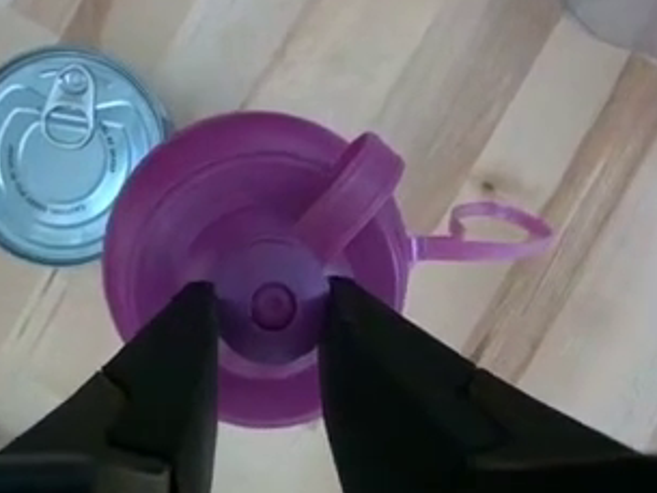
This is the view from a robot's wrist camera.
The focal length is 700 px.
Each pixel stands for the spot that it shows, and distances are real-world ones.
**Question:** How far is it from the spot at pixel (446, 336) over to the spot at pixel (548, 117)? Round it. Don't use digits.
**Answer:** Ten centimetres.

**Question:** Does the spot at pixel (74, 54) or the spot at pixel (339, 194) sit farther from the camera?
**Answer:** The spot at pixel (74, 54).

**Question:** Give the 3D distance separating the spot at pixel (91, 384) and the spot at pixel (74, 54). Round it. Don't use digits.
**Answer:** Twenty-two centimetres.

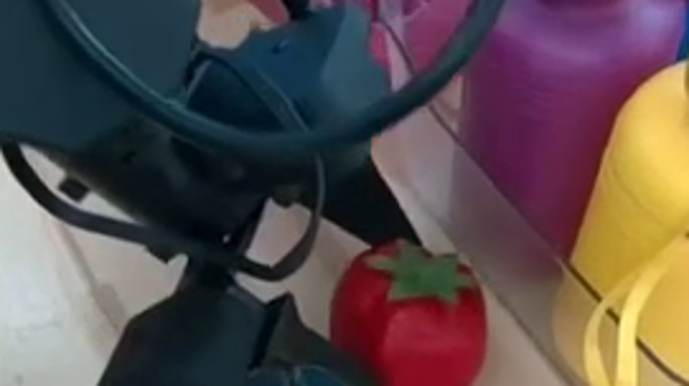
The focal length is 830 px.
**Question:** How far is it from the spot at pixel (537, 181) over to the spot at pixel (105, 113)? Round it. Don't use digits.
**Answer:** Eighteen centimetres.

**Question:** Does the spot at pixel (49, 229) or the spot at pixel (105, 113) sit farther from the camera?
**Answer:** The spot at pixel (49, 229).

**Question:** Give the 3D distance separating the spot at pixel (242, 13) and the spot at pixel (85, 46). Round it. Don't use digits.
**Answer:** Thirty-three centimetres.

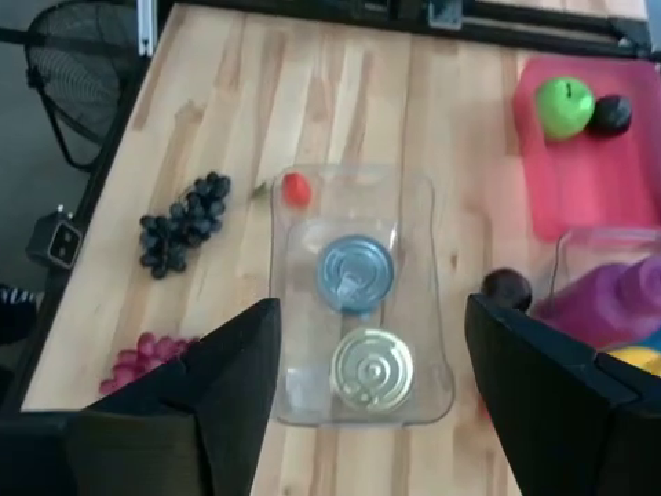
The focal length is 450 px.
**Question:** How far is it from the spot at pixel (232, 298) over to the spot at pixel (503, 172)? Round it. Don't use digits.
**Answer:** Thirty-nine centimetres.

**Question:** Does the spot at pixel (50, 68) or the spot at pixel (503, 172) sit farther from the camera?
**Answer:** The spot at pixel (50, 68).

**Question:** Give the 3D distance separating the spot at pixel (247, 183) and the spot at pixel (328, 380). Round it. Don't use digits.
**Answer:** Twenty-six centimetres.

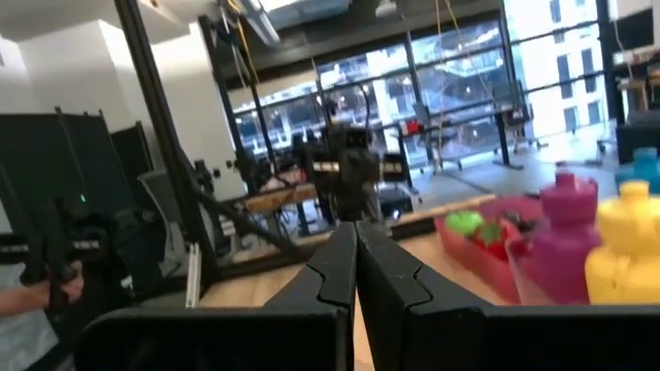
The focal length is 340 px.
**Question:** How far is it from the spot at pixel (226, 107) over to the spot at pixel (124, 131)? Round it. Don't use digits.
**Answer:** One hundred four centimetres.

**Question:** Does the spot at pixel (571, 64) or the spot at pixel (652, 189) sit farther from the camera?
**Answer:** The spot at pixel (571, 64).

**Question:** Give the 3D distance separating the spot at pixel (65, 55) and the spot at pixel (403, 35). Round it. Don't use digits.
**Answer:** Four hundred ten centimetres.

